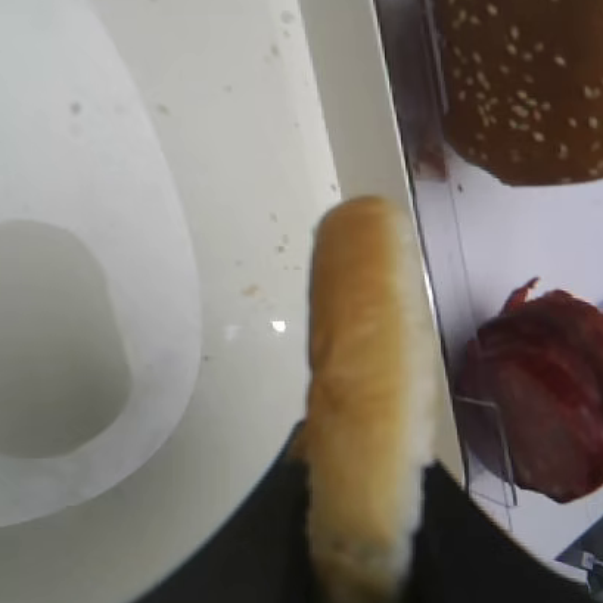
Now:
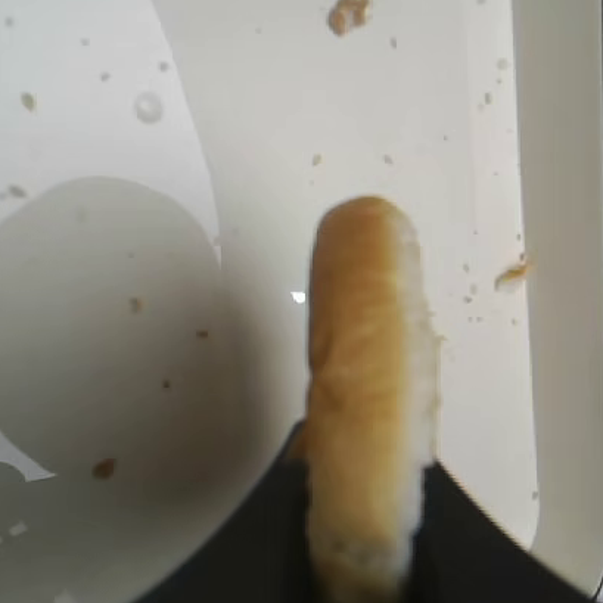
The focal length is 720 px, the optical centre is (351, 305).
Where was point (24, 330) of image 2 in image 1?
out of view
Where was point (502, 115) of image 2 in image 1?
[292, 68]
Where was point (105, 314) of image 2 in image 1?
out of view
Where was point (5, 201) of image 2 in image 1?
out of view
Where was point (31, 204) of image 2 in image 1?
out of view
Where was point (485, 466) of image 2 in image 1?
hidden
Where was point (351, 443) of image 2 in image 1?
moved
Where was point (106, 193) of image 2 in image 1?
out of view
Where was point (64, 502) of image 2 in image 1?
out of view
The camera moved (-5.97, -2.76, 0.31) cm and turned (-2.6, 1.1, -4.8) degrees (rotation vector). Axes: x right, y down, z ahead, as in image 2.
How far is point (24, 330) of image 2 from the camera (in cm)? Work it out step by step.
Match in image 1: out of view, so can't triangulate
Estimated depth ~ 13.6 cm
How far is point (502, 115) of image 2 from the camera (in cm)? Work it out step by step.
Match in image 1: (292, 68)
Lens distortion: small
Without the rotation = (292, 68) rotated by (2.6, -1.1, 4.8) degrees = (299, 26)
Disparity in x = 299 - 502 = -203 px
Pixels from centre = 299 - 351 = -52 px
Depth = (focal length * move right - pixels from centre * move ahead) / disparity = (720 * (-5.97) - (-52) * 0.31) / (-203) = (-4298.4 - (-16.12)) / (-203) = -4282.28 / (-203) = 21.1 cm
